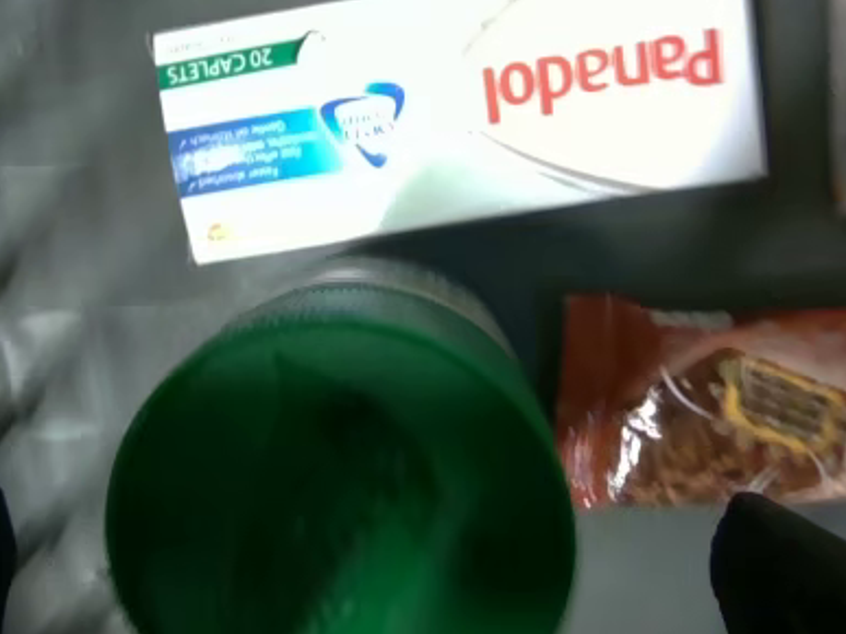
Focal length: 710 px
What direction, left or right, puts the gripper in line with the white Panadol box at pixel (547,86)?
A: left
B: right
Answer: B: right
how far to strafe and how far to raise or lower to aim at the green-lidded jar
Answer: 0.2 cm to the left; 0.6 cm up
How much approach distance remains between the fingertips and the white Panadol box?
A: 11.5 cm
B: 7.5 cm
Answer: B: 7.5 cm
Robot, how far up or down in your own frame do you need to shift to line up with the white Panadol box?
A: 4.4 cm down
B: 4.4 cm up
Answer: B: 4.4 cm up
